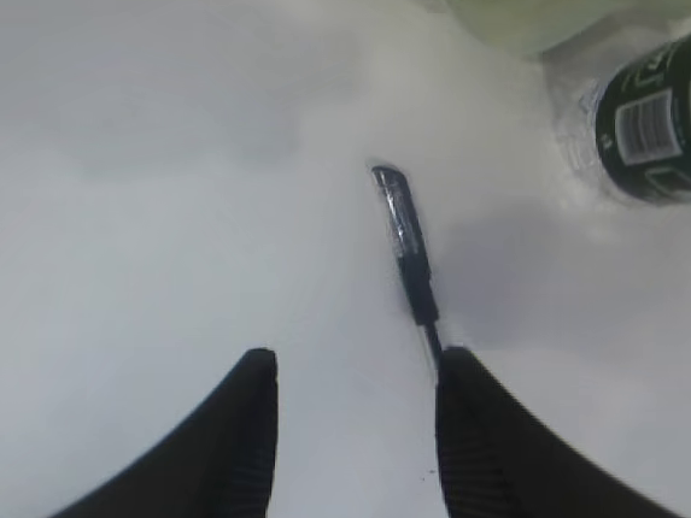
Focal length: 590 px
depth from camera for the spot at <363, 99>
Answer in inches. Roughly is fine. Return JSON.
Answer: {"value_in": 10}
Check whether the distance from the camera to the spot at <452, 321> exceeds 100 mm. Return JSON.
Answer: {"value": true}
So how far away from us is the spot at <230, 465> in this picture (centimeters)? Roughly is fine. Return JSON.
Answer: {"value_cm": 8}
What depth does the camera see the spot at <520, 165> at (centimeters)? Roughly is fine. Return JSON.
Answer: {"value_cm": 25}
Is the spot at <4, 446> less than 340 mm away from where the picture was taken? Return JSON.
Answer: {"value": true}
